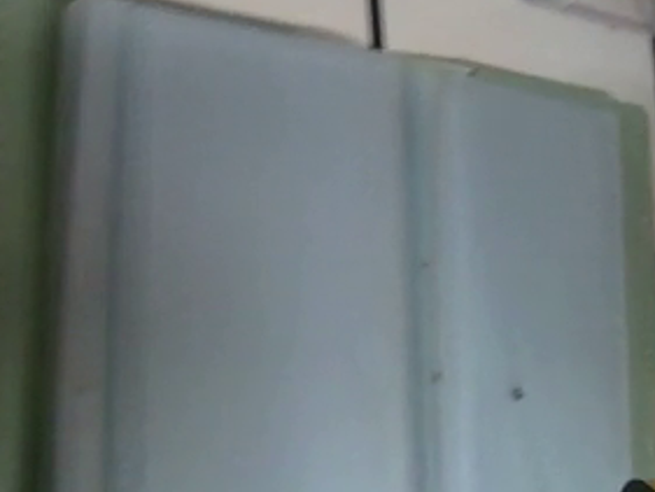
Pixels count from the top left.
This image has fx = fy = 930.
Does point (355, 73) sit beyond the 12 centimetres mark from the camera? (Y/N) Y
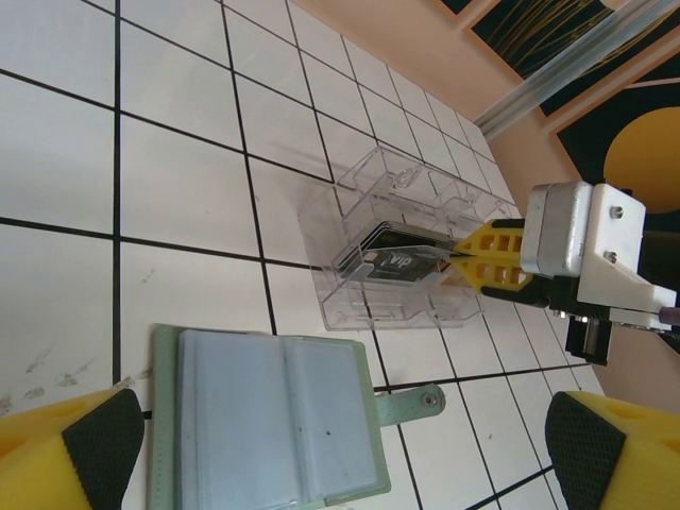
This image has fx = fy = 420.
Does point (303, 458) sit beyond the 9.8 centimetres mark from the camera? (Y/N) Y
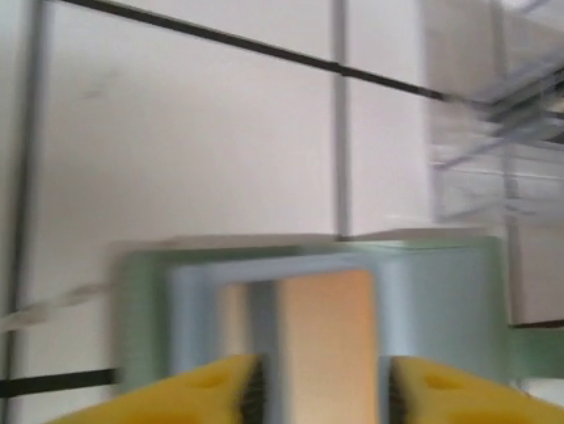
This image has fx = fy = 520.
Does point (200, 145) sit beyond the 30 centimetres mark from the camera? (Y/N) N
